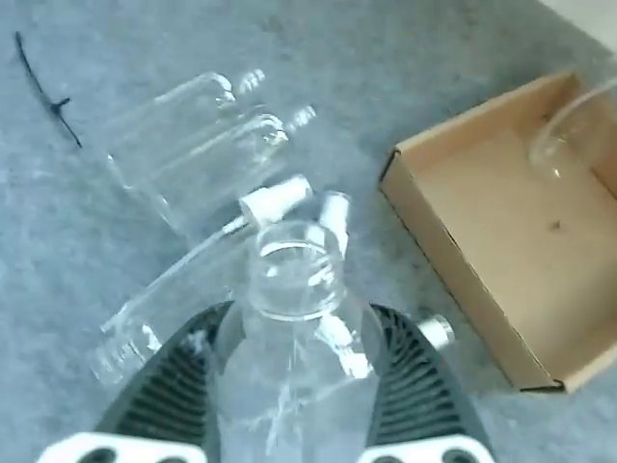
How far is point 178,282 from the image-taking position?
0.812 ft

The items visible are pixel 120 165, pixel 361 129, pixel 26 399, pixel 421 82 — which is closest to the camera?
pixel 26 399

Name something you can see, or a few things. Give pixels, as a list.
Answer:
- open-necked bottle (292,275)

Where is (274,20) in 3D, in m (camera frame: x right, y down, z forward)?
(-0.034, -0.161, 0.332)

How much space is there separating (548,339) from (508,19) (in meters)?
0.263

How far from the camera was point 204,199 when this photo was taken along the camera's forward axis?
0.883ft

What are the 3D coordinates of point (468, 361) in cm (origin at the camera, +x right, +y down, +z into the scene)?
(8.5, 7.4, 24.9)

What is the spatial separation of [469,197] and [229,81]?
18.3cm

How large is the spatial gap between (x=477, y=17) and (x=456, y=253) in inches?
9.13

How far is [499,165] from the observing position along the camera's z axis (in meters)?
0.303

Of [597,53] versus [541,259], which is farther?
[597,53]

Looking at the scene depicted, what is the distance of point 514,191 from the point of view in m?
0.296

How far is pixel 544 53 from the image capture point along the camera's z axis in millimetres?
353

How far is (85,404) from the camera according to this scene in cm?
21.8

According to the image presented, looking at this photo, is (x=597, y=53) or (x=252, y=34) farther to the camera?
(x=597, y=53)

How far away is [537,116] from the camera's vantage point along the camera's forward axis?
1.055ft

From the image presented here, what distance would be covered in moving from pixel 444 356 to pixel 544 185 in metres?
0.143

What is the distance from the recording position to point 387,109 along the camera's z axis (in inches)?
12.30
